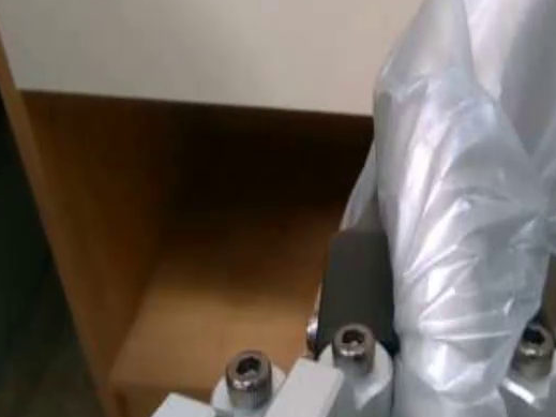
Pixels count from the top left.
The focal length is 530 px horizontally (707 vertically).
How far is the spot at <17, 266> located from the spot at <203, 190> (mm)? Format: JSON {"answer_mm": 191}
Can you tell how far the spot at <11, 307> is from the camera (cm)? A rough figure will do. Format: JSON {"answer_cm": 57}
